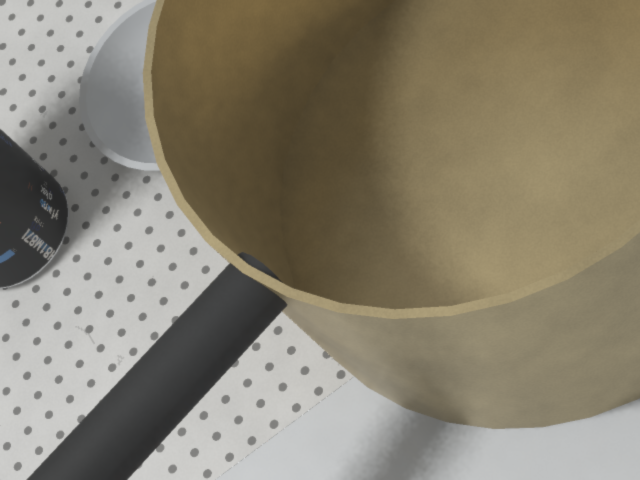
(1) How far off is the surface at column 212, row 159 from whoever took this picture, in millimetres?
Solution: Around 620 millimetres.
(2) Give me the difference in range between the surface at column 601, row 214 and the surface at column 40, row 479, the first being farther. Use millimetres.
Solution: Around 113 millimetres.
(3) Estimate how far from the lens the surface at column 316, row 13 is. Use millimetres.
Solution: Around 674 millimetres.
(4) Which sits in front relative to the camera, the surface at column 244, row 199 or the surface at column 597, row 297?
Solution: The surface at column 597, row 297.
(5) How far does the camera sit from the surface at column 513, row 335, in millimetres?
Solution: Around 532 millimetres.
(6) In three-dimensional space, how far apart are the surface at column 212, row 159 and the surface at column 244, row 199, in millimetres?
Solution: Around 28 millimetres.
